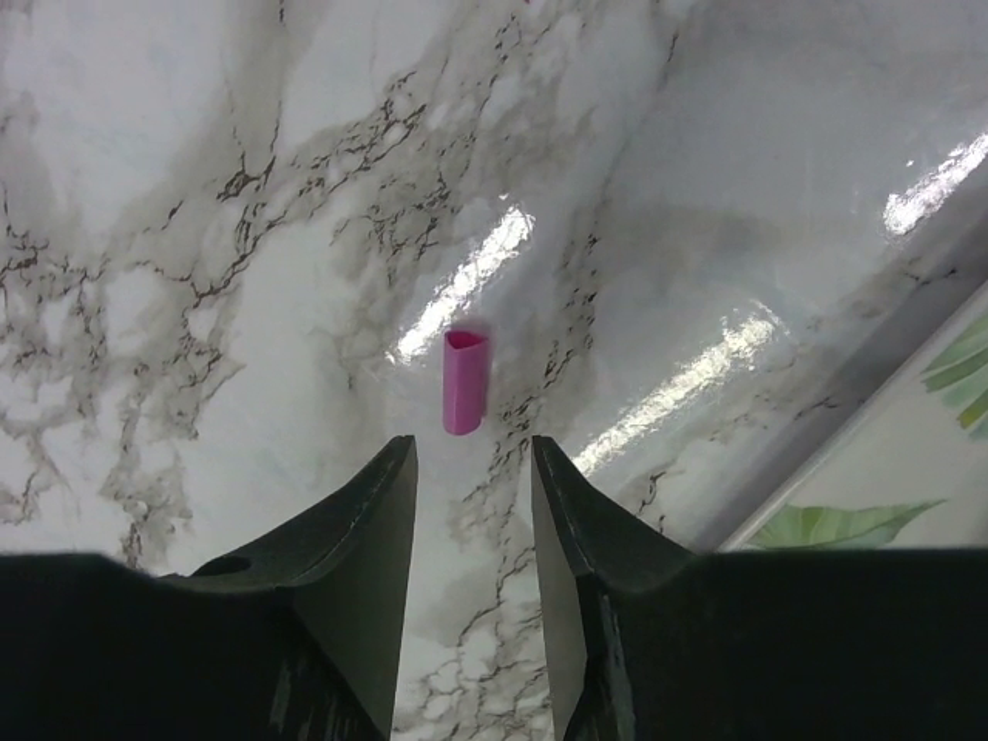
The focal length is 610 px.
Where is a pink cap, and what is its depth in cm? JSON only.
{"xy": [465, 346], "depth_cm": 17.9}
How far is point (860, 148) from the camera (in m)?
0.132
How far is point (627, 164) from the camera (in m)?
0.146
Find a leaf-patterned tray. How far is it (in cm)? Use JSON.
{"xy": [900, 479], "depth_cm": 15.8}
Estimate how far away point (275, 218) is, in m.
0.178
